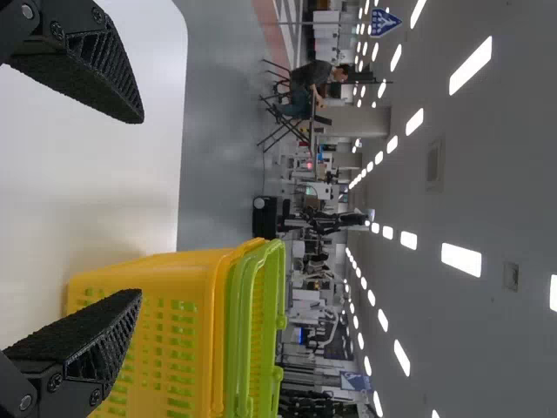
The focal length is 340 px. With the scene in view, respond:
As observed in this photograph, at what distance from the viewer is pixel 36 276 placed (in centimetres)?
34.3

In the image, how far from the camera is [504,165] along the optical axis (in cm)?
339.3

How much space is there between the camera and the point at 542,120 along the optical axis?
283.4 centimetres

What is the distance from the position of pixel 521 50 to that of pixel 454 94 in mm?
1544

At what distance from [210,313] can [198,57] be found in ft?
8.50

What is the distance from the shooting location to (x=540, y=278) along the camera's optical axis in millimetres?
2744

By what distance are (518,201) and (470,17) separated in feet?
8.91

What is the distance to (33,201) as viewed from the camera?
0.34 meters

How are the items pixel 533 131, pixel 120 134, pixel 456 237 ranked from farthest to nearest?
1. pixel 456 237
2. pixel 533 131
3. pixel 120 134

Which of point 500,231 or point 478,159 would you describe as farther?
point 478,159

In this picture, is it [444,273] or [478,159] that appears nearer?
[478,159]

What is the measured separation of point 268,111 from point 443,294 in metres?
3.69

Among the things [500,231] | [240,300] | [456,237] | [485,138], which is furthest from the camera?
[456,237]

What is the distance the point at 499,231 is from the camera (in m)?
3.43

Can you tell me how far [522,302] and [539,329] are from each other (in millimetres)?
287

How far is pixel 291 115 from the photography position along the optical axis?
4761 mm

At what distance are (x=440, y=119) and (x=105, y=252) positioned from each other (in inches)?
223.38

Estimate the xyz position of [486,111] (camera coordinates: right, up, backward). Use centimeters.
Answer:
(235.7, 106.8, -381.8)

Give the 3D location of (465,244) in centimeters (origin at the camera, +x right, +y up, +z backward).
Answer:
(231.0, -47.6, -418.9)

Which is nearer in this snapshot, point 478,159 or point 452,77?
point 478,159

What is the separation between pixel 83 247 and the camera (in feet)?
1.33

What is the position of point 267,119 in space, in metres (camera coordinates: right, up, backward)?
(-0.155, 1.308, -5.206)

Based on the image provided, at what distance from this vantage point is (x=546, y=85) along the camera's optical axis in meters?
2.81
